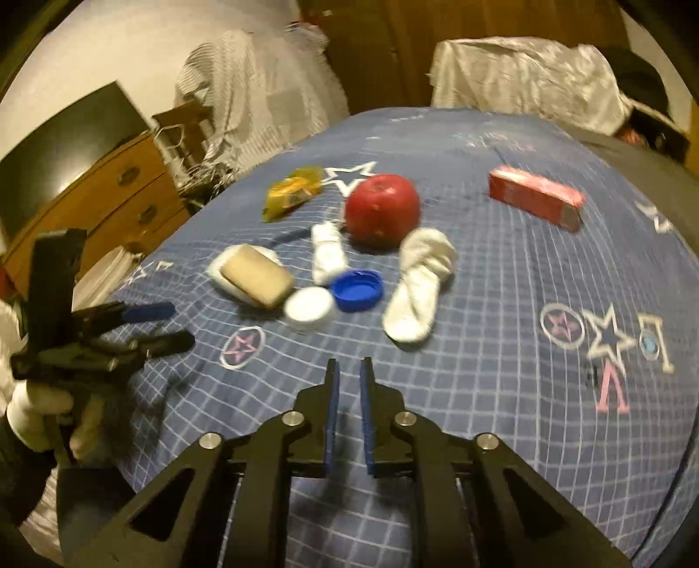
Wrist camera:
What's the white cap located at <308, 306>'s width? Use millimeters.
38 mm

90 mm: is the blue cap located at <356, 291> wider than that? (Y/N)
N

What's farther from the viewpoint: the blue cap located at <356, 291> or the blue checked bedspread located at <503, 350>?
The blue cap

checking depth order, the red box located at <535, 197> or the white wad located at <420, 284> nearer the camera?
The white wad

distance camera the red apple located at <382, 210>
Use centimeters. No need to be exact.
23 cm

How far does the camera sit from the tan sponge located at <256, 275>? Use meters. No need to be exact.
0.20 m

